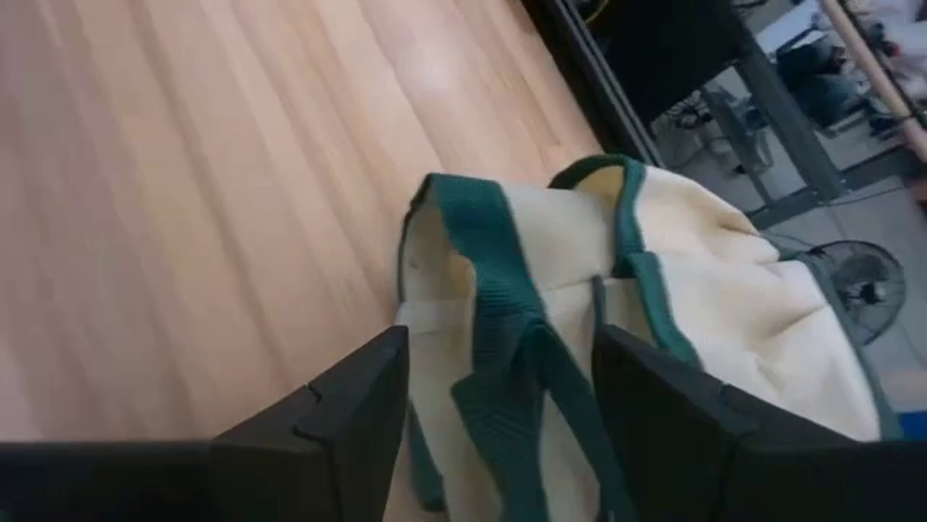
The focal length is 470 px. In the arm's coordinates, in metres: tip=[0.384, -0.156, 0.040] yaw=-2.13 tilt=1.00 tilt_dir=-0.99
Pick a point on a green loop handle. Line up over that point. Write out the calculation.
Green loop handle: pixel (498, 334)
Where the gripper would land: (479, 355)
Gap right in the picture ≈ 0.003 m
Gap up in the picture ≈ 0.006 m
Picture right, in the arm's axes = (cos(yaw), sin(yaw)) = (cos(-2.13), sin(-2.13)) = (-0.531, -0.848)
Picture up, in the arm's axes = (-sin(yaw), cos(yaw)) = (0.848, -0.531)
Move = gap right × picture right + gap up × picture up = 0.003 × (-0.531, -0.848) + 0.006 × (0.848, -0.531) = (0.003, -0.006) m
New position = tip + move = (0.384, -0.156) + (0.003, -0.006) = (0.387, -0.162) m
Length of the move = √(0.003² + (-0.006)²) = 0.007 m
Lined up before the move (within 0.02 m)? 0.007 < 0.02, so yes
